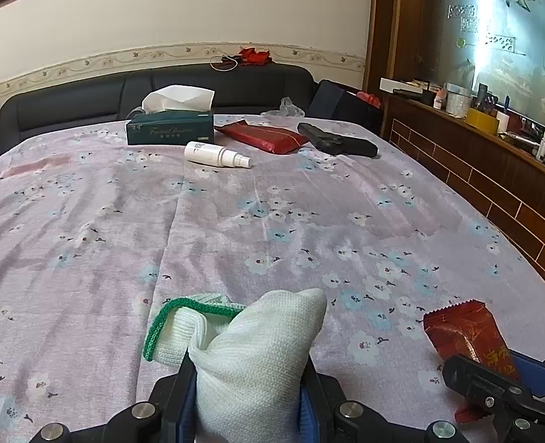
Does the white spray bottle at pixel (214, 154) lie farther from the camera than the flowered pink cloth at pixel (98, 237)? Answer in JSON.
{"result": true}
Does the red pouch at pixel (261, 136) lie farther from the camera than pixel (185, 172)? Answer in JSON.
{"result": true}
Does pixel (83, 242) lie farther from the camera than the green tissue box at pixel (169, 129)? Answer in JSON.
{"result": false}
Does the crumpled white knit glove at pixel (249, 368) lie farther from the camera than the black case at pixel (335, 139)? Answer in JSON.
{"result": false}
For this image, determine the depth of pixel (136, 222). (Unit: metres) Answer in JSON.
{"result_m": 0.280}
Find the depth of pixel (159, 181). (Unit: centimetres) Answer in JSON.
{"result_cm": 36.3}
